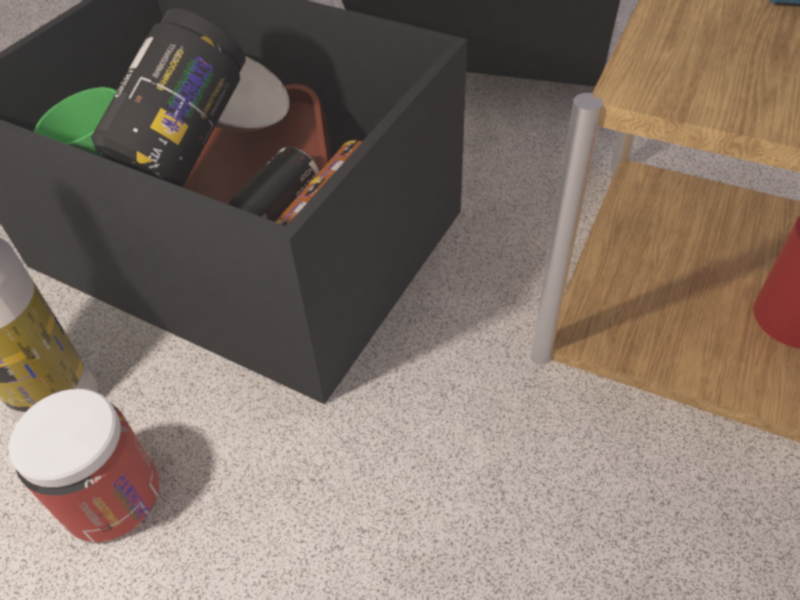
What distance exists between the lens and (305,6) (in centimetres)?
74.3

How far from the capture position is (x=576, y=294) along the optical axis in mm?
743

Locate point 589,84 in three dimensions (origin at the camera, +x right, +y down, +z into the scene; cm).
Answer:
(26.3, -29.9, 100.8)

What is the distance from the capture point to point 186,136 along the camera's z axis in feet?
2.050

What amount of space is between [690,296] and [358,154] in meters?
0.379

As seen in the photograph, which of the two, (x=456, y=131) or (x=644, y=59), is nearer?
(x=644, y=59)

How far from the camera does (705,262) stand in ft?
2.511

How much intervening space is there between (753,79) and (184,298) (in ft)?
1.646

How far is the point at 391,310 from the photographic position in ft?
2.498

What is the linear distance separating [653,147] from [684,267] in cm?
22.5

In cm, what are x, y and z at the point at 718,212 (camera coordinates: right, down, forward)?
(35.7, -9.8, 81.4)

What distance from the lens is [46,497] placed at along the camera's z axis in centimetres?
54.2

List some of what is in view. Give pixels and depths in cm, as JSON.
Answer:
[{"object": "jar", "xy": [171, 97], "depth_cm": 61.2}]

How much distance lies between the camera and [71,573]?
0.593m

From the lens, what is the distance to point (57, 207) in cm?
67.4

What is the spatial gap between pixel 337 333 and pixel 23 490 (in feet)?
1.015

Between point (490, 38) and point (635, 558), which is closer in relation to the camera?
point (635, 558)

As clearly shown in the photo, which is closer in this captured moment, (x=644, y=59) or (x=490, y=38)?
(x=644, y=59)
